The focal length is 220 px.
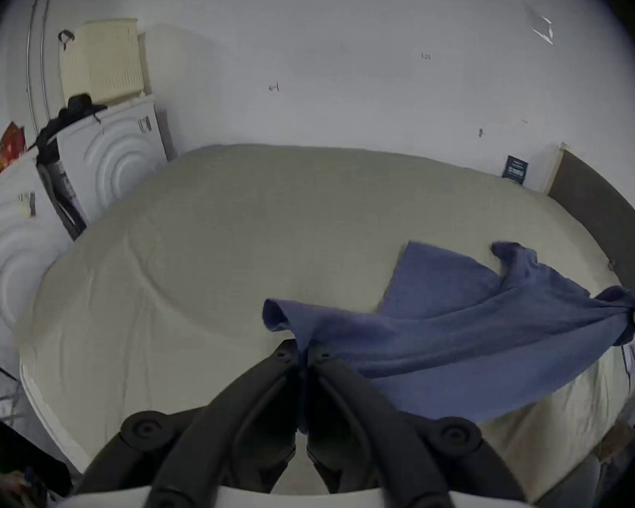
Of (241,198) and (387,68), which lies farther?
(387,68)

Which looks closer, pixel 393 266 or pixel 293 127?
pixel 393 266

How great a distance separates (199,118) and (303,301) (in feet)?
3.60

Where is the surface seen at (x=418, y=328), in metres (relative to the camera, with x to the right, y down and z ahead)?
(0.131, 0.095, 0.254)

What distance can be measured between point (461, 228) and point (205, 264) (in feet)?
1.80

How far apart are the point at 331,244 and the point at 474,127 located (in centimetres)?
98.1

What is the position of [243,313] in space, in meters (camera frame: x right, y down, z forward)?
(-0.100, 0.082, 0.280)

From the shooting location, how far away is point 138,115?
0.61 meters

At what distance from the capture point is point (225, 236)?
398mm

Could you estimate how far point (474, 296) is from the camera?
28.4cm

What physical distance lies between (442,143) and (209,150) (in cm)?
108.7

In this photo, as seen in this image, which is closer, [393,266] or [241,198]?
[393,266]

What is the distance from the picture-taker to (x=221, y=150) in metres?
0.85

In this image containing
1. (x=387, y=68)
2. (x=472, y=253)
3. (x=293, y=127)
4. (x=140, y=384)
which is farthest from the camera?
(x=293, y=127)

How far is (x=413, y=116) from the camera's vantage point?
0.78 m

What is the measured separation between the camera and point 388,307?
0.962 ft

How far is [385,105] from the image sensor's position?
2.518 ft

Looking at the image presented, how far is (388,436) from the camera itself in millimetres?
45

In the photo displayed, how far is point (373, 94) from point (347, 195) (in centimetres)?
58.6

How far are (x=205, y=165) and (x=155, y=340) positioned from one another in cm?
68.4

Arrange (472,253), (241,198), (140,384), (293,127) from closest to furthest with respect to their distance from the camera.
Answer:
1. (140,384)
2. (472,253)
3. (241,198)
4. (293,127)

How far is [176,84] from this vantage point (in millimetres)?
720

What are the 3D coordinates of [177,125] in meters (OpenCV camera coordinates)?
(-0.737, -0.694, 0.876)
